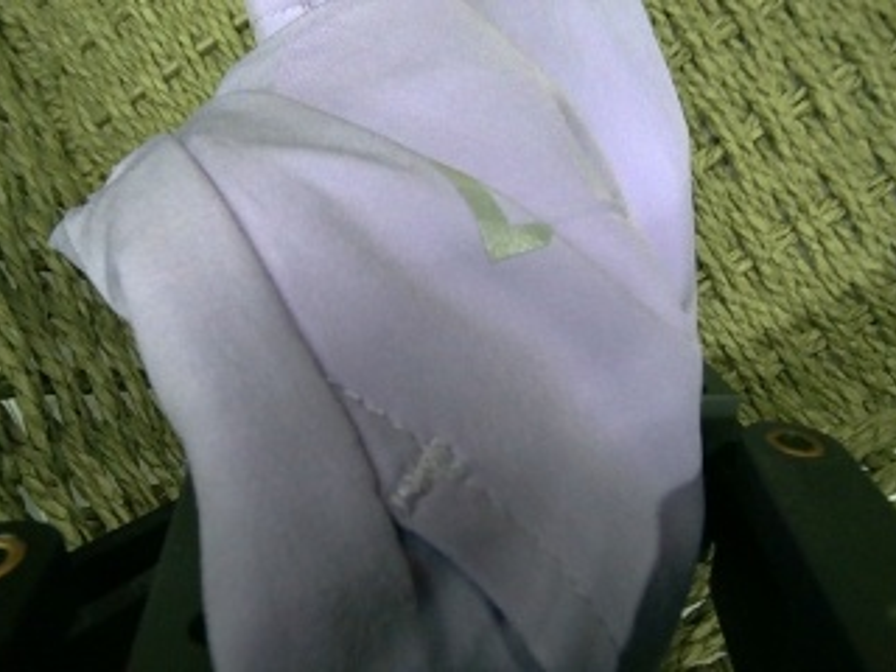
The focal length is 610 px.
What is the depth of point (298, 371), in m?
0.064
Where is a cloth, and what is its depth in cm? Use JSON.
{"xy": [441, 348], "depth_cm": 6.9}
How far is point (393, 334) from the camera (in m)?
0.068
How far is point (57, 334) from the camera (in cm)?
13.4
